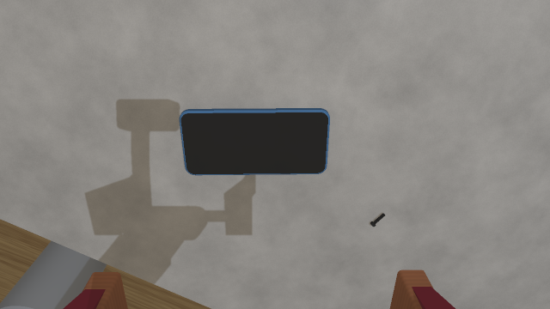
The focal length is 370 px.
Question: Tell me the distance between the phone located at (255, 141) and the bolt located at (377, 220).
A: 16.4 cm
B: 26.1 cm
Answer: A

Question: Tell me the distance between the spot at (195, 103) and the spot at (123, 248).
A: 10.9 cm
B: 19.8 cm
C: 3.3 cm
D: 5.9 cm
Answer: B

Question: Tell me the distance between the spot at (102, 4) and the spot at (545, 81).
A: 40.2 cm
B: 19.0 cm
Answer: A

